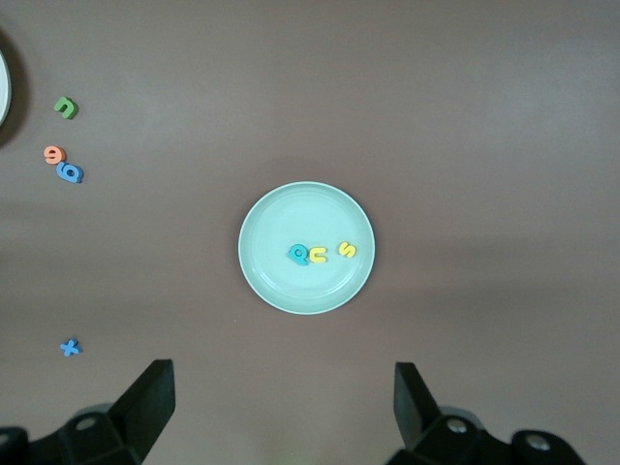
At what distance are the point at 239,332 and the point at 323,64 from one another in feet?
1.385

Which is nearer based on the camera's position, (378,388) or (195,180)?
(195,180)

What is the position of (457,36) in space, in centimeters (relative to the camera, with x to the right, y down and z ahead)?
(20.1, -27.3, 51.3)

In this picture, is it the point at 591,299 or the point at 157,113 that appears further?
the point at 591,299

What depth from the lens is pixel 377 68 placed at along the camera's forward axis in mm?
522

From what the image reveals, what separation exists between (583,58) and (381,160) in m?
0.311

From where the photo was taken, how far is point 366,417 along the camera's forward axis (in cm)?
62.2

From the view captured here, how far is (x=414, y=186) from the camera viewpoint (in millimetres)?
551

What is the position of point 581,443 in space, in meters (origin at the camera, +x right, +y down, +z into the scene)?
(0.454, 0.353, 0.627)

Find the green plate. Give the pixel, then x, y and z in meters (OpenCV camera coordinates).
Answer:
(281, 281), at (-0.047, 0.072, 0.574)

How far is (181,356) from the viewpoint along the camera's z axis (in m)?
0.606

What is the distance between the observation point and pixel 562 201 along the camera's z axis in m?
0.554

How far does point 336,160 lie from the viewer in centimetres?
54.5

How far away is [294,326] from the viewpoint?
594 millimetres

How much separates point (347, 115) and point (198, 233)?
281mm

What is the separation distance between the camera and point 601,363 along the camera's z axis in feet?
1.971

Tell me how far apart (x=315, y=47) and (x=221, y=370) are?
0.513m
